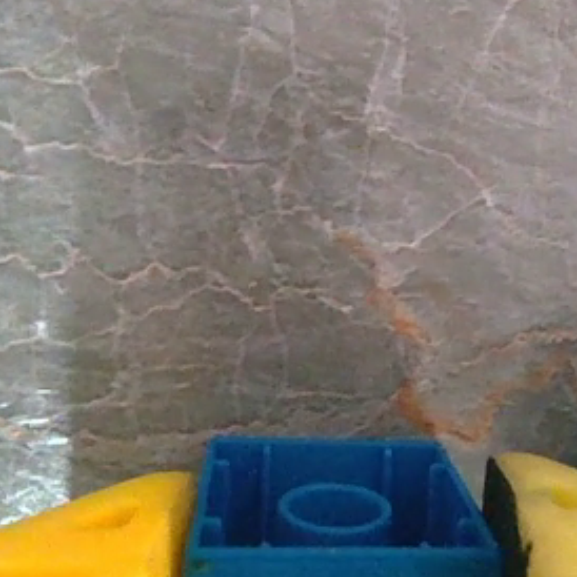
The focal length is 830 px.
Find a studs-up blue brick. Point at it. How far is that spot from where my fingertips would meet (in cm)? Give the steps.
Where the fingertips would meet: at (349, 504), depth ~ 9.4 cm
Studs-up blue brick: at (342, 559), depth ~ 7.9 cm
Ahead = object depth - fingertip depth = 7.9 - 9.4 = -1.5 cm
Right of the fingertips ~ -0.1 cm
Down from the fingertips ~ 0.0 cm
Distance = sqrt(ahead**2 + right**2 + down**2) = sqrt((-1.5)**2 + (-0.1)**2 + 0.0**2) = 1.5 cm
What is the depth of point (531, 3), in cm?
11.0
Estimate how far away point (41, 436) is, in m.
0.11
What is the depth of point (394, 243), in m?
0.11
